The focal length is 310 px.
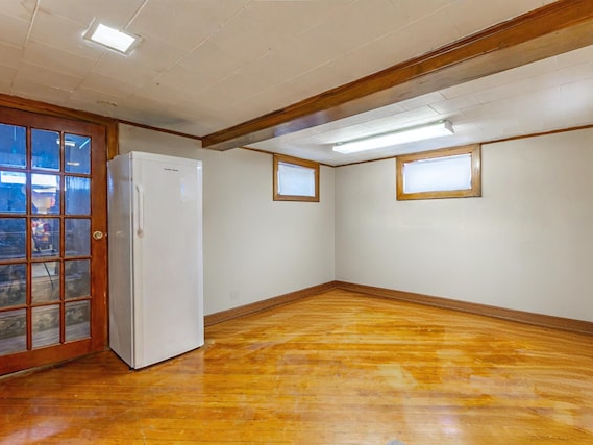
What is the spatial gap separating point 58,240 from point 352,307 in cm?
366

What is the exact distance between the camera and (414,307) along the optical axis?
457 centimetres

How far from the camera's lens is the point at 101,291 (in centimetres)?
297

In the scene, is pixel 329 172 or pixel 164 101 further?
pixel 329 172

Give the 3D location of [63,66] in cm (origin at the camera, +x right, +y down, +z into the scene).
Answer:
(-154, -103, 199)

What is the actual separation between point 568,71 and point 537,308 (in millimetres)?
2854

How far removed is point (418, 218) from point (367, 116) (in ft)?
7.64

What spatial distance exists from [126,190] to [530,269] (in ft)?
15.1

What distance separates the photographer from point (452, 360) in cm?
290

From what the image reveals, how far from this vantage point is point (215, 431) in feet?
6.19

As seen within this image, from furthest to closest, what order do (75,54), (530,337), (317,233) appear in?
(317,233), (530,337), (75,54)

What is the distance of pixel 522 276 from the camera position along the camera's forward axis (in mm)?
3975

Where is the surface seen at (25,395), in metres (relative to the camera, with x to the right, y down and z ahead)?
(-2.00, 1.28, 2.21)

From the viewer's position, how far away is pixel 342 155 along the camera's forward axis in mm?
4876

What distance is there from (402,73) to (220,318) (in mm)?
3301

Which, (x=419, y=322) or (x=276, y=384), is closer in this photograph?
(x=276, y=384)

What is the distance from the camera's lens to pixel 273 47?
1835 mm

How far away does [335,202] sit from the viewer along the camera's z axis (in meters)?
5.81

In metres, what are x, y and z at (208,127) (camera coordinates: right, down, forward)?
(-0.96, -1.03, 3.35)

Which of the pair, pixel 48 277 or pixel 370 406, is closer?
pixel 370 406

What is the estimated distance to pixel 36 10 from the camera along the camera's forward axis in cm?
146

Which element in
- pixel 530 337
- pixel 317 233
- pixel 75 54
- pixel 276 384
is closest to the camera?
pixel 75 54

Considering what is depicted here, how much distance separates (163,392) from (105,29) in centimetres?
241
